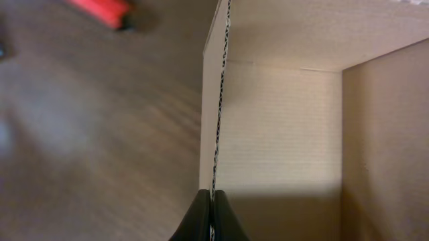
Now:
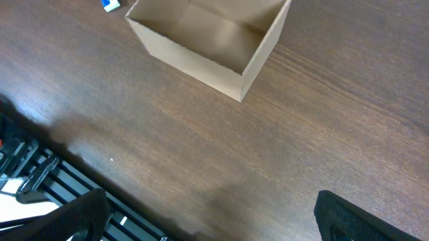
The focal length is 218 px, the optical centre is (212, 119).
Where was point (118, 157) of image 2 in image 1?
out of view
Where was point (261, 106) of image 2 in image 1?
out of view
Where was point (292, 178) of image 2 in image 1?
out of view
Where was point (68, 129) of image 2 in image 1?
out of view
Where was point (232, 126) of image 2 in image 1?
out of view
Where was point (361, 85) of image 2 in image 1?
out of view
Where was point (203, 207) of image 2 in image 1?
out of view
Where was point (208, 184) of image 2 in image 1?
out of view
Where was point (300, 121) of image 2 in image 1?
out of view
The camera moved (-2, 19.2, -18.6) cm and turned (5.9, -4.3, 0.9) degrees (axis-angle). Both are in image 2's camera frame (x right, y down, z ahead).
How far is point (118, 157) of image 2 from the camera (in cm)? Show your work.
Match in image 1: out of view, so can't triangulate
Depth ≈ 36.3 cm
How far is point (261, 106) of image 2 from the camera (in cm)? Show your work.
Match in image 1: out of view, so can't triangulate
Depth ≈ 36.0 cm
